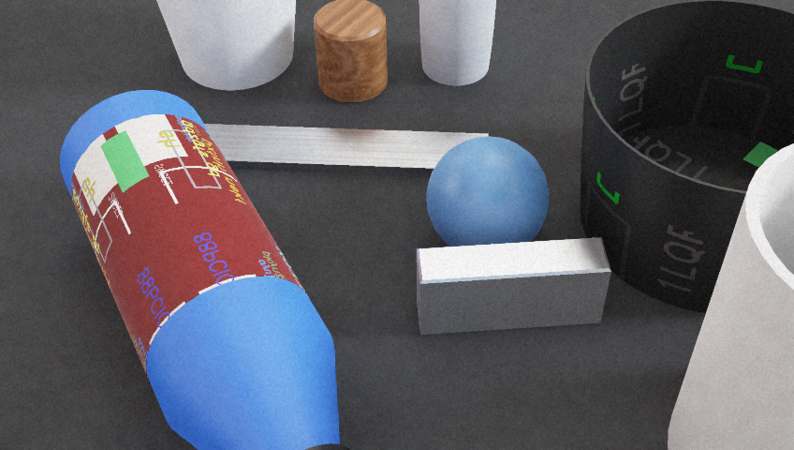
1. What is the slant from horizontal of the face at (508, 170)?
roughly 23°
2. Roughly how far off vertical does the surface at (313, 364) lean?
roughly 41°
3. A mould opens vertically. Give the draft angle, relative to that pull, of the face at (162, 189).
roughly 85°
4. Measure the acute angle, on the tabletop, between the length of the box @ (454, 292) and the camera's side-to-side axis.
roughly 4°
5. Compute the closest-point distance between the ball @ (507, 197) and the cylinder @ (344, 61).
roughly 7.0 centimeters
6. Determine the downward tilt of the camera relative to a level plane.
roughly 46°
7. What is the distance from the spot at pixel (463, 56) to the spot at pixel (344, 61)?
roughly 5.1 centimeters
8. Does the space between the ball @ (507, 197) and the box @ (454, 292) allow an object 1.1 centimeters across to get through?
no
